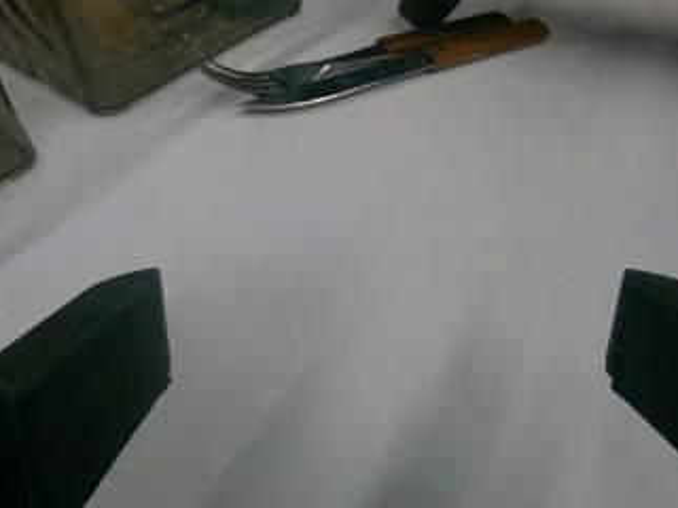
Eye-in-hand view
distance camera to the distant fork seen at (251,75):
22.4 centimeters
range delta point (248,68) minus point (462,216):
4.9 centimeters
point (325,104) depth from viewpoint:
22.3 centimeters
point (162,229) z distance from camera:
16.6 centimeters
